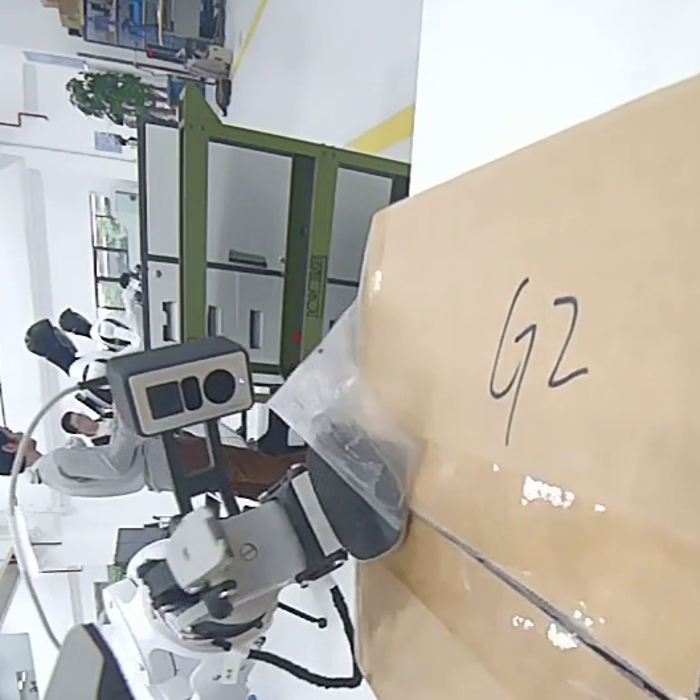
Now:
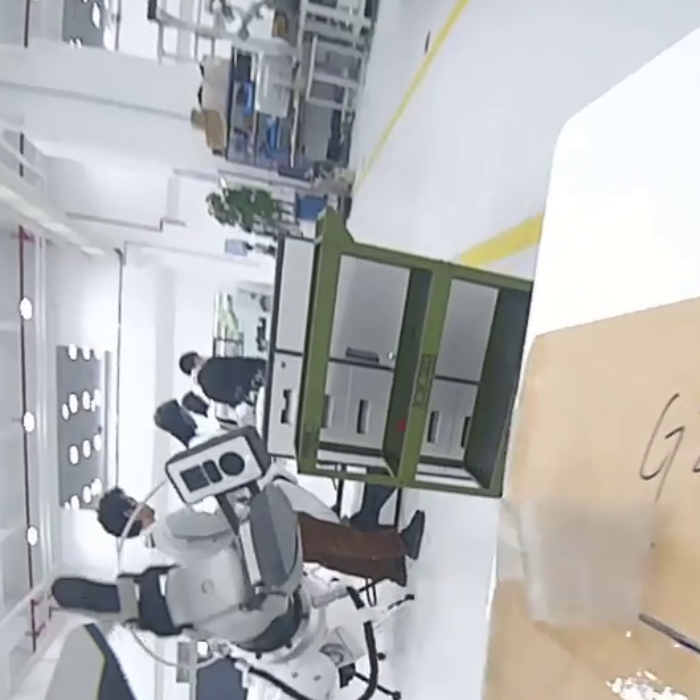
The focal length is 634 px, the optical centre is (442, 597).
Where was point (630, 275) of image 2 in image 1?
[513, 145]
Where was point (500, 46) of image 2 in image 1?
out of view
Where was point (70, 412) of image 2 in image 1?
out of view
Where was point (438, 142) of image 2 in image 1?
[323, 11]
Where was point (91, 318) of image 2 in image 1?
out of view
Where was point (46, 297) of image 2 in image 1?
out of view
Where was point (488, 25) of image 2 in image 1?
out of view
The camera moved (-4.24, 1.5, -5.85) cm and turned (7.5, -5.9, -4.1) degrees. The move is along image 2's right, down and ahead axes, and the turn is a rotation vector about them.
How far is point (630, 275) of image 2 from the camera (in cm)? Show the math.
In image 1: (513, 145)
Lens distortion: too large to triangulate
Depth ≈ 54.3 cm
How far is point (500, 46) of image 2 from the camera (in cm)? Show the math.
In image 1: out of view, so can't triangulate
Depth ≈ 249.3 cm
